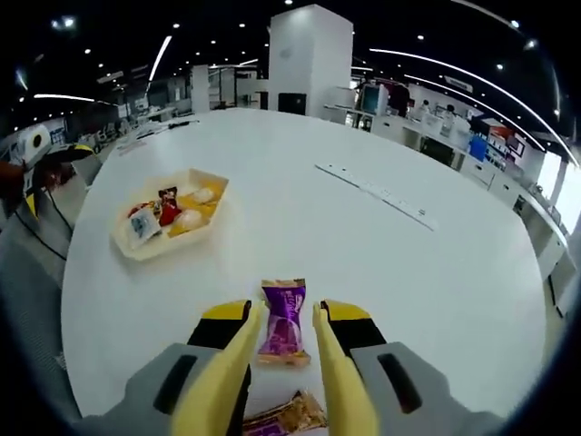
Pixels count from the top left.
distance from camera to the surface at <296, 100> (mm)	2451
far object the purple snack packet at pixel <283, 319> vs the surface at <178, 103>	surface at <178, 103>
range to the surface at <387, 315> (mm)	157
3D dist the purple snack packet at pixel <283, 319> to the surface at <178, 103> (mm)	7001
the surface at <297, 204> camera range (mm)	306
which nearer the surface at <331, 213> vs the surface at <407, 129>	surface at <331, 213>
